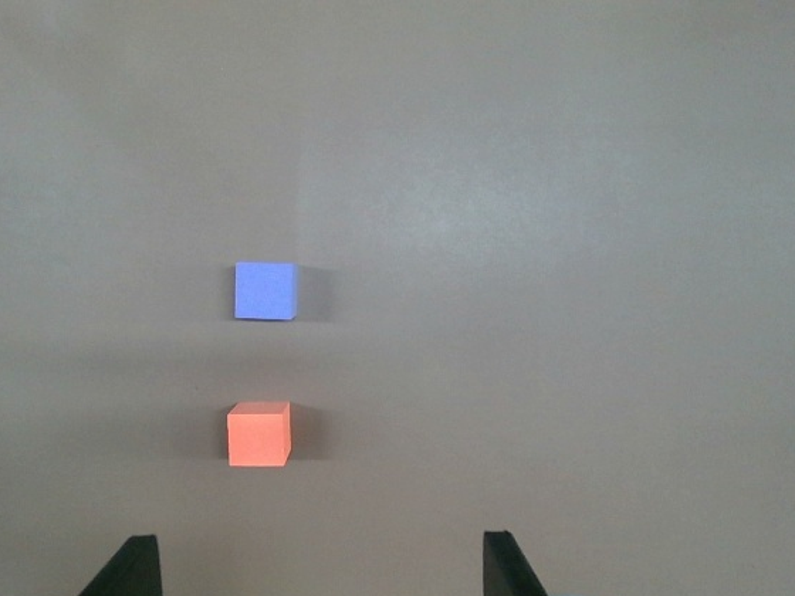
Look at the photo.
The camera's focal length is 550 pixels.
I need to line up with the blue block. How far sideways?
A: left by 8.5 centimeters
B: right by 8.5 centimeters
A
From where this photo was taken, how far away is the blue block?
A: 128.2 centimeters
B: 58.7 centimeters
B
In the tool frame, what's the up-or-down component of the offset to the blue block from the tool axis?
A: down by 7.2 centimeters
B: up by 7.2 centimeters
B
